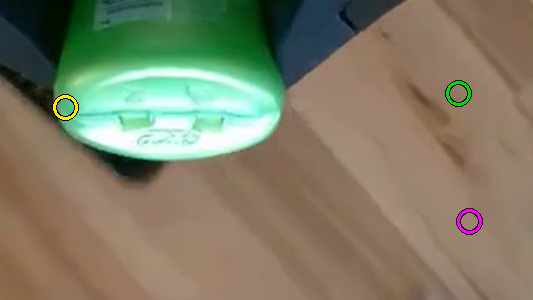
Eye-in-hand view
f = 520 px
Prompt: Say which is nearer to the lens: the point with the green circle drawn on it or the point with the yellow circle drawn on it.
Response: point with the yellow circle drawn on it

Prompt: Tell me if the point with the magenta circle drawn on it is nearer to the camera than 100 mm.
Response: No

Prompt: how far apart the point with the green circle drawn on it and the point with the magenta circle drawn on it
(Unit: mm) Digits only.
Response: 62

